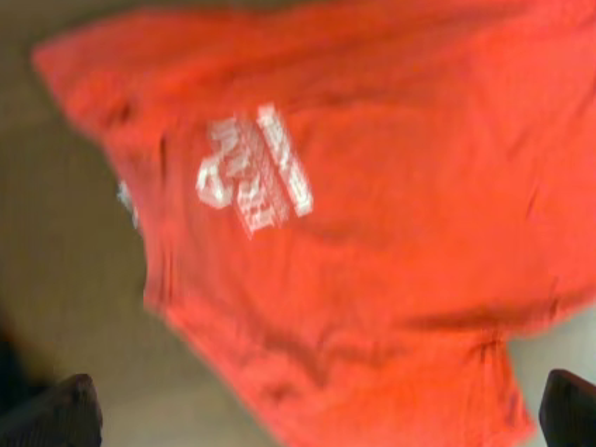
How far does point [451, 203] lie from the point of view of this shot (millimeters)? 406 millimeters
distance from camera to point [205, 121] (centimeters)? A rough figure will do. 42 centimeters
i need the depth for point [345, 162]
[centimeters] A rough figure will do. 41 centimeters
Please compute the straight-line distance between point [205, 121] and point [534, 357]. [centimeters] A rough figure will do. 37 centimeters
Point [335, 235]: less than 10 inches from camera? Nope
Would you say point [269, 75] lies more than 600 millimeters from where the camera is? Nope
